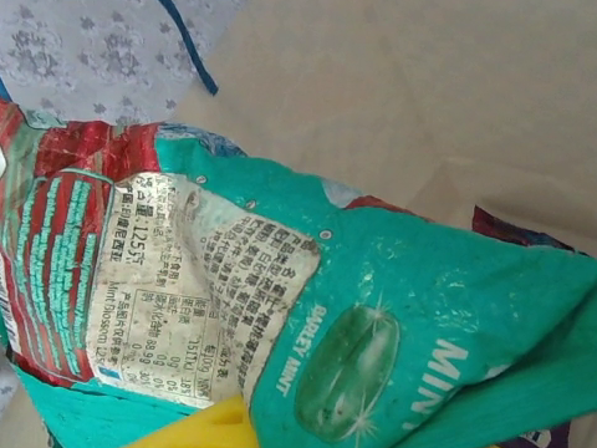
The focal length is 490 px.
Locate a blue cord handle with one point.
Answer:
(173, 11)

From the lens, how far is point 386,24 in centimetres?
27.3

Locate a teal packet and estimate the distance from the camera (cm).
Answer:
[271, 308], 7.3 cm

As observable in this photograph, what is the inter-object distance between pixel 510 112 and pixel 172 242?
0.781 ft

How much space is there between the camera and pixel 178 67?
577 millimetres

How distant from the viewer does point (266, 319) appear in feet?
0.238

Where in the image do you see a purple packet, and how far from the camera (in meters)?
[550, 447], 0.314 meters

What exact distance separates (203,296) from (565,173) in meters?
0.278

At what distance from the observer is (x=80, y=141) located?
10.0cm

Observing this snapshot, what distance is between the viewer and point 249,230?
8.0 cm

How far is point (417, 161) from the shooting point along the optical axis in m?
0.356

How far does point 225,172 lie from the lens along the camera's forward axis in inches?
3.56

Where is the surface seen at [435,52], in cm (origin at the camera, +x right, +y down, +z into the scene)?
(7.6, -9.4, 26.8)

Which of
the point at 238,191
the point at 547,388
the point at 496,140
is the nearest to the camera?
the point at 547,388

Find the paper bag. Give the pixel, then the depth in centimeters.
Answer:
(495, 84), 25.8 centimeters

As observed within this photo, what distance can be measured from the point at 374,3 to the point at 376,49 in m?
0.028

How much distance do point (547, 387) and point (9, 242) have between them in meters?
0.099

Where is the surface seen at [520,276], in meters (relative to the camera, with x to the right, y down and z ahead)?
(0.029, 0.007, 0.063)

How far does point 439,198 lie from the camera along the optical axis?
1.297 ft

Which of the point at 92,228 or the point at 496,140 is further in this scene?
the point at 496,140
